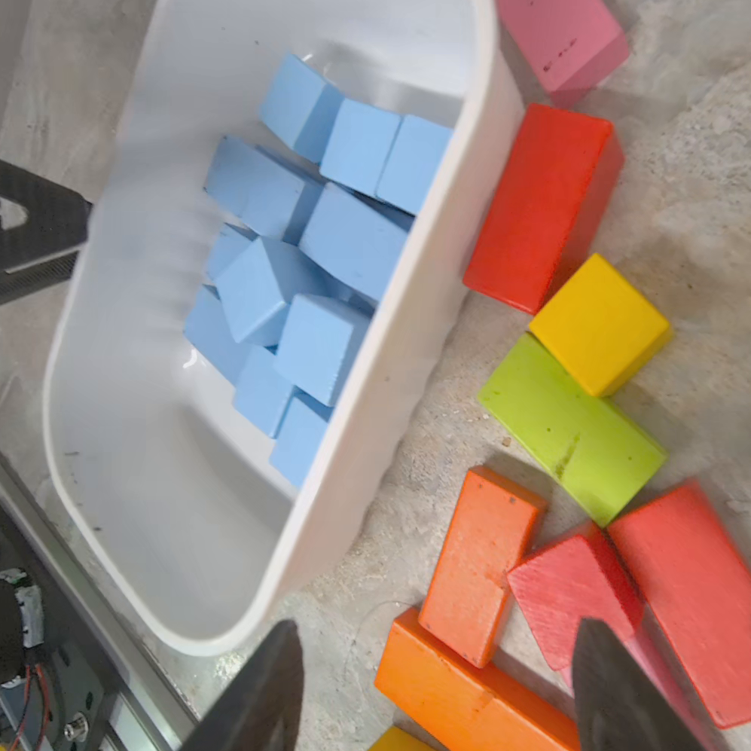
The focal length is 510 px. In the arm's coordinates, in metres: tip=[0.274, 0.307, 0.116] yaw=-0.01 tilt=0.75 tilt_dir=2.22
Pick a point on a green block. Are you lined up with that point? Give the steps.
Green block: at (592, 449)
Where the gripper would land if lowered straight down: (555, 550)
Error right in the image ≈ 0.009 m
Error up in the image ≈ 0.028 m
Image right, in the arm's axes = (cos(yaw), sin(yaw)) = (cos(-0.01), sin(-0.01)) = (1.000, -0.010)
Image up, in the arm's axes = (-sin(yaw), cos(yaw)) = (0.010, 1.000)
Move = error right · image right + error up · image up = 0.009 · (1.000, -0.010) + 0.028 · (0.010, 1.000) = (0.009, 0.028) m
Goal = tip + move = (0.274, 0.307) + (0.009, 0.028) = (0.283, 0.335) m
Distance to move = √(0.009² + 0.028²) = 0.029 m
Lined up (within 0.02 m)? 0.029 ≥ 0.02, so no
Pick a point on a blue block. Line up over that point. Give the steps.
Blue block: at (301, 104)
Where the gripper would land if lowered straight down: (555, 550)
Error right in the image ≈ -0.102 m
Error up in the image ≈ 0.158 m
Image right, in the arm's axes = (cos(yaw), sin(yaw)) = (cos(-0.01), sin(-0.01)) = (1.000, -0.010)
Image up, in the arm's axes = (-sin(yaw), cos(yaw)) = (0.010, 1.000)
Move = error right · image right + error up · image up = -0.102 · (1.000, -0.010) + 0.158 · (0.010, 1.000) = (-0.100, 0.159) m
Goal = tip + move = (0.274, 0.307) + (-0.100, 0.159) = (0.174, 0.466) m
Distance to move = √((-0.100)² + 0.159²) = 0.188 m
Lined up before the move (within 0.02 m)? 0.188 ≥ 0.02, so no
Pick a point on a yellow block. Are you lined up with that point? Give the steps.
Yellow block: at (602, 330)
Where the gripper would land if lowered straight down: (555, 550)
Error right in the image ≈ 0.016 m
Error up in the image ≈ 0.062 m
Image right, in the arm's axes = (cos(yaw), sin(yaw)) = (cos(-0.01), sin(-0.01)) = (1.000, -0.010)
Image up, in the arm's axes = (-sin(yaw), cos(yaw)) = (0.010, 1.000)
Move = error right · image right + error up · image up = 0.016 · (1.000, -0.010) + 0.062 · (0.010, 1.000) = (0.017, 0.062) m
Goal = tip + move = (0.274, 0.307) + (0.017, 0.062) = (0.291, 0.369) m
Distance to move = √(0.017² + 0.062²) = 0.064 m
Lined up (within 0.02 m)? 0.064 ≥ 0.02, so no
